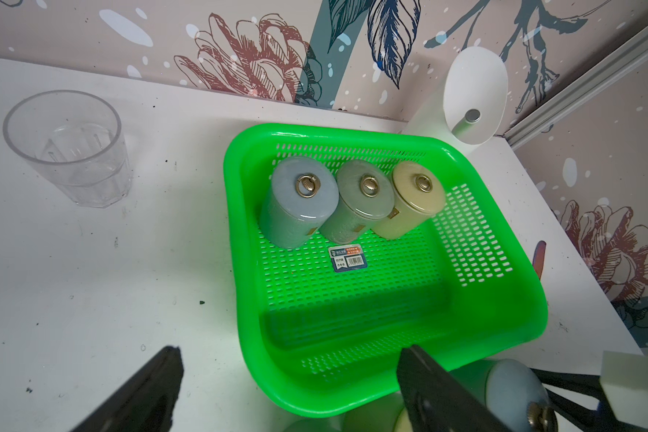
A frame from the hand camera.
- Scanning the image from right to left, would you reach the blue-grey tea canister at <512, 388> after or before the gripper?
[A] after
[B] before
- [B] before
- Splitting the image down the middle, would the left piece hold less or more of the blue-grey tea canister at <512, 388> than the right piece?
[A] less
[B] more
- [A] less
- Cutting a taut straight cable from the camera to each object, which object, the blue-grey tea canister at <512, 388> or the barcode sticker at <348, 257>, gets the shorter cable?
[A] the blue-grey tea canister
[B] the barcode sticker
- [A] the blue-grey tea canister
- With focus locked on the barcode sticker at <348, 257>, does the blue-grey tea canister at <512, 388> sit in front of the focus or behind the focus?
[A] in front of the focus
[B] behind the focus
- [A] in front of the focus
